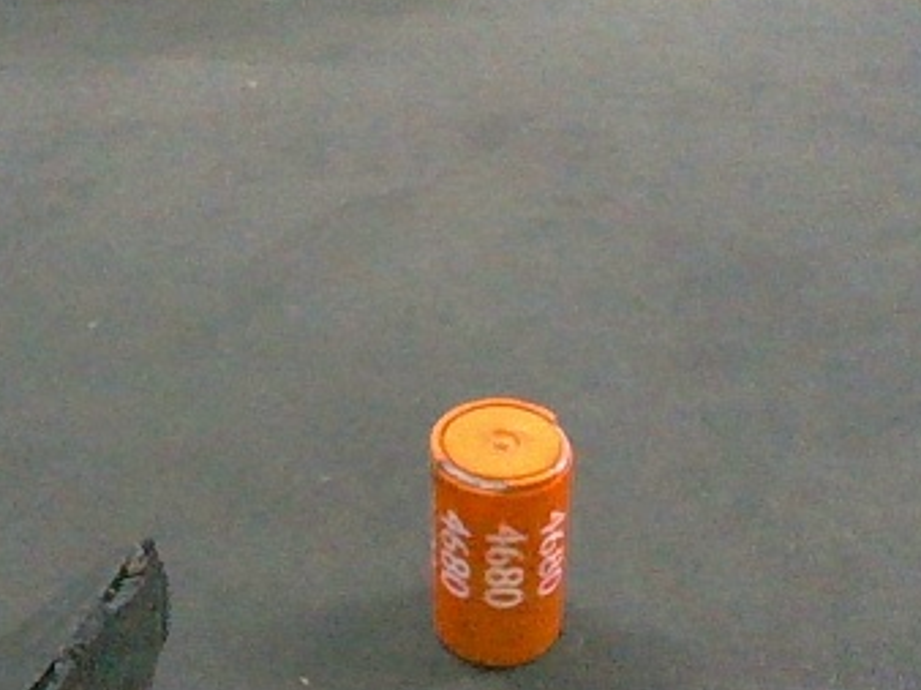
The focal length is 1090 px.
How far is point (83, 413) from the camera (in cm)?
49.2
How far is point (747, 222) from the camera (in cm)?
69.8
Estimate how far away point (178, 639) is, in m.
0.374
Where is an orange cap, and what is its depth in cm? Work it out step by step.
Position in the image: (502, 533)
Edges: (501, 399), (501, 666)
Apparent size = 666 - 399 = 267 px
Real size ~ 9.0 cm
Distance = focal length * real size / apparent size = 1090 * 9.0 / 267 = 36.7 cm
